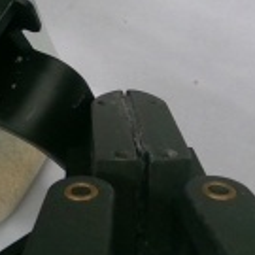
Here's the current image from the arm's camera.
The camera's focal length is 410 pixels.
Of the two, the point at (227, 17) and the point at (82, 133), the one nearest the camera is the point at (82, 133).
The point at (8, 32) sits 7.7 cm from the camera.
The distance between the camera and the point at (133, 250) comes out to 8.0 cm.
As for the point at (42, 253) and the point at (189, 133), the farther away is the point at (189, 133).
